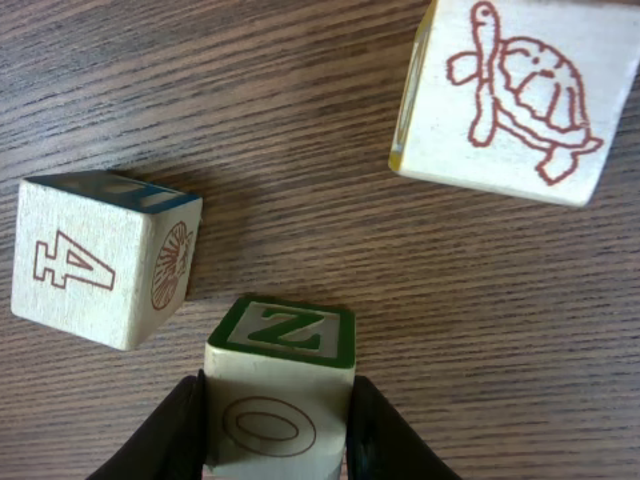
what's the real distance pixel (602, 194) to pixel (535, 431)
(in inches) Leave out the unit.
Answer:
2.4
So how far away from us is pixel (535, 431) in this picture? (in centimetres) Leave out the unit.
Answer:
11.4
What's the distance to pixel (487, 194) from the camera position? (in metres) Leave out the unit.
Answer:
0.103
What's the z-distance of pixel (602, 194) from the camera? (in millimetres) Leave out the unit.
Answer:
101
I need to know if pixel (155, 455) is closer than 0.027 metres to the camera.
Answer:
no
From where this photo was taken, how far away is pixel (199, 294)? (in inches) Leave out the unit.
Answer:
4.5
